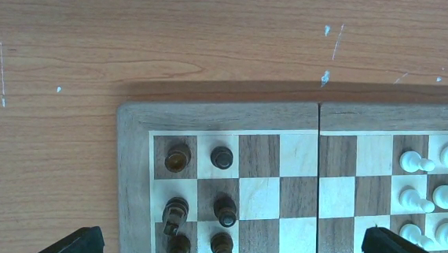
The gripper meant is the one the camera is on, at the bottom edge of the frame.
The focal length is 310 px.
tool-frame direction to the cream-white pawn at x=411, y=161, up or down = down
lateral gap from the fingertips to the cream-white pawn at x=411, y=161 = 13.3 cm right
